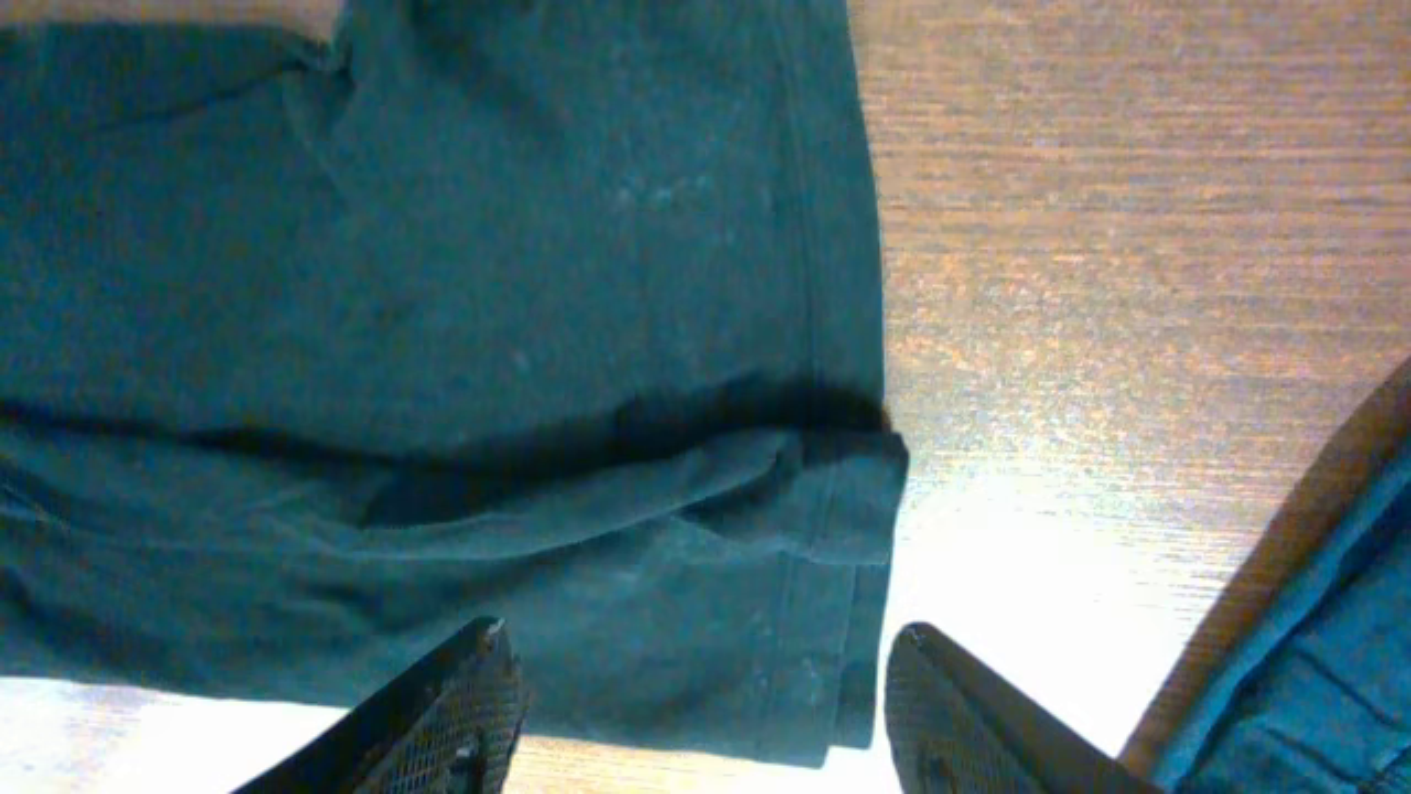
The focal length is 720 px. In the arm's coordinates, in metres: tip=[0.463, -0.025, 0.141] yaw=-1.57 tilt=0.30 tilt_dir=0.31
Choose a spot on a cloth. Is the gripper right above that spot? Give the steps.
Cloth: at (444, 279)
Where the gripper would land: (740, 446)
Error right in the picture: about -0.105 m
Error up in the picture: about 0.052 m
Picture right, in the arm's axes = (cos(yaw), sin(yaw)) = (cos(-1.57), sin(-1.57)) = (0.001, -1.000)
Picture up, in the arm's axes = (-sin(yaw), cos(yaw)) = (1.000, 0.001)
Move = error right * picture right + error up * picture up = -0.105 * (0.001, -1.000) + 0.052 * (1.000, 0.001) = (0.052, 0.105) m
Goal = tip + move = (0.463, -0.025) + (0.052, 0.105) = (0.515, 0.080) m
Length of the move = sqrt(0.052^2 + 0.105^2) = 0.117 m
Lined up (within 0.02 m)? 0.117 >= 0.02, so no
